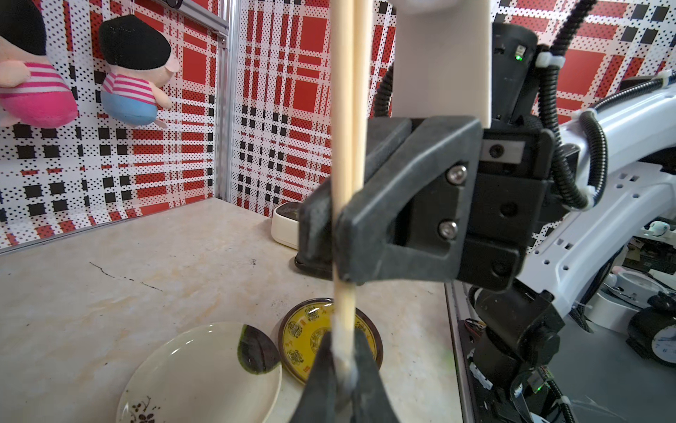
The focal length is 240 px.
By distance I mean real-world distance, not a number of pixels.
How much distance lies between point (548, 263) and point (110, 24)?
2.496 feet

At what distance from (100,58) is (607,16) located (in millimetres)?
960

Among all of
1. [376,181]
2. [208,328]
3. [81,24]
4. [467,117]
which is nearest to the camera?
[376,181]

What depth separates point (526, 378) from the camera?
0.345 metres

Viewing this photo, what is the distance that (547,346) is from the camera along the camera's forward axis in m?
0.283

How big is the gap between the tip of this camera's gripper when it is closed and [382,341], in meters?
0.322

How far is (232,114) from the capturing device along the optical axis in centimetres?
73.3

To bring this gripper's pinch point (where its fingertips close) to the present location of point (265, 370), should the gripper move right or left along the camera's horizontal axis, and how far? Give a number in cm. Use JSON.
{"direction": "left", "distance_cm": 9.2}

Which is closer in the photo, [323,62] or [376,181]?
[376,181]

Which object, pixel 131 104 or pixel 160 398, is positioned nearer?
pixel 160 398

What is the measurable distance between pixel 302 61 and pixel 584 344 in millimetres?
867

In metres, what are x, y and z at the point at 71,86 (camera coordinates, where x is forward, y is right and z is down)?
(0.426, -0.485, -0.205)

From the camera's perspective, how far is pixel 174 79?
579 mm

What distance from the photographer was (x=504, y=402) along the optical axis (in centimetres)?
31.4

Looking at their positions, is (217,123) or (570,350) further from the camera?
(217,123)

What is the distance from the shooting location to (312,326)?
36.6cm

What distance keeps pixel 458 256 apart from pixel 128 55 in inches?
23.39

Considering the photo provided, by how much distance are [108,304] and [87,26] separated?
0.450 meters

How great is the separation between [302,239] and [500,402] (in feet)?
1.329

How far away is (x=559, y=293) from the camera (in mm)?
289

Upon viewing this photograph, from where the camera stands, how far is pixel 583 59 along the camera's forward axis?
1.548 ft

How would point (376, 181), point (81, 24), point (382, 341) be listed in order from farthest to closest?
point (81, 24) → point (382, 341) → point (376, 181)

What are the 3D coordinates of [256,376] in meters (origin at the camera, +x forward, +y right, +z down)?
(0.281, -0.101, 0.186)

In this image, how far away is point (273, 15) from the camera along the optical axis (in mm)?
629

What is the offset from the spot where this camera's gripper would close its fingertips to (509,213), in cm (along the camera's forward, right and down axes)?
(0.8, 7.3, -4.9)

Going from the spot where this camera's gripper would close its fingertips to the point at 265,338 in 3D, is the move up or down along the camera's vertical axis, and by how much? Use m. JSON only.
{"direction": "down", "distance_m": 0.111}

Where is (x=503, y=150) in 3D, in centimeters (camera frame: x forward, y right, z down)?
(9.9, 6.7, -2.3)
